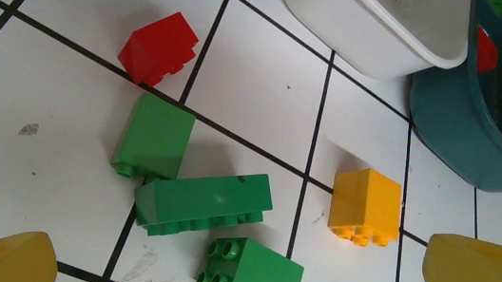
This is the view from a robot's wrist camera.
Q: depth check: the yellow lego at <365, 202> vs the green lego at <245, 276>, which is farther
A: The yellow lego is more distant.
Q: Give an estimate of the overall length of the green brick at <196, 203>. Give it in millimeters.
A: I make the green brick at <196, 203> about 68 millimeters.
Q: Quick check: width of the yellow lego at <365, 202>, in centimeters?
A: 4.3 centimeters wide.
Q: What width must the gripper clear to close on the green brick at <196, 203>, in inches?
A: 0.9 inches
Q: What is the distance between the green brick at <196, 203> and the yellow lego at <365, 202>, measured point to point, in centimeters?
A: Roughly 11.8 centimeters in a straight line.
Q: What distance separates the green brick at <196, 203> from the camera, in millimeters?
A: Roughly 175 millimeters.
